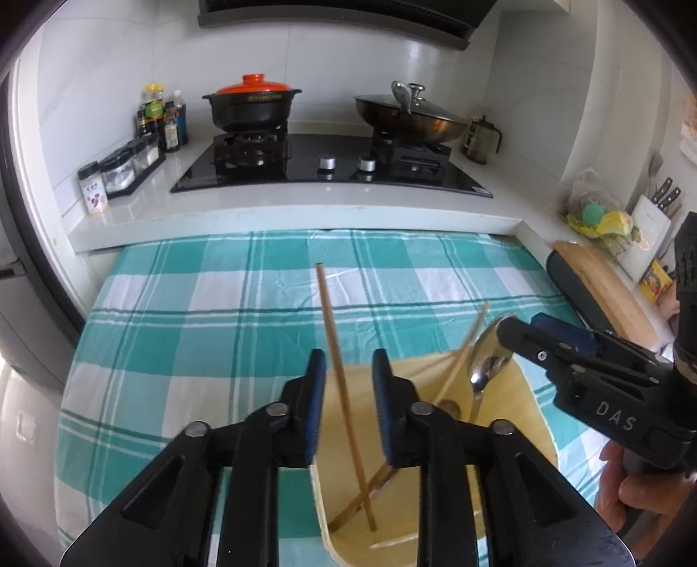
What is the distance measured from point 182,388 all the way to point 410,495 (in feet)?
0.86

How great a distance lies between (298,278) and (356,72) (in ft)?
2.62

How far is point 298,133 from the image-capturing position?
82.5cm

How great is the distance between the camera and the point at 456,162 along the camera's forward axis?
0.79m

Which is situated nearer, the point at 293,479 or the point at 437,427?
the point at 437,427

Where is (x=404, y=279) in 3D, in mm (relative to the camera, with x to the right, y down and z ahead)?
(90, -15, 413)

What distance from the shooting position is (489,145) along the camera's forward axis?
81.3 centimetres

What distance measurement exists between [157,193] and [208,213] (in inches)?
7.07

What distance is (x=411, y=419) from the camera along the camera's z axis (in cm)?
7.9

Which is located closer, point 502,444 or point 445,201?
point 502,444

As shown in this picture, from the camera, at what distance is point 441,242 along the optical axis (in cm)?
48.4

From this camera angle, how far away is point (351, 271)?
41.1cm

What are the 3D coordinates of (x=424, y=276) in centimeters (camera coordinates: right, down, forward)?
(12.8, -2.0, 42.5)

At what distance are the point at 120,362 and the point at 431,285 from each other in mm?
466

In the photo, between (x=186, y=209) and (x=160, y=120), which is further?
(x=160, y=120)

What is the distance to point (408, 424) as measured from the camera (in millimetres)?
80

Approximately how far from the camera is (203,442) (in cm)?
6.4

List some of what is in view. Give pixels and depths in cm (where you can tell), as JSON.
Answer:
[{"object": "cream utensil box", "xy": [527, 405], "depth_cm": 15.1}, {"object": "wooden cutting board", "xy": [610, 288]}, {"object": "lidded wok", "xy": [410, 115], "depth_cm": 50.0}, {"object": "red lid", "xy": [253, 87], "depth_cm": 45.5}, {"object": "wooden chopstick", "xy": [331, 322]}]
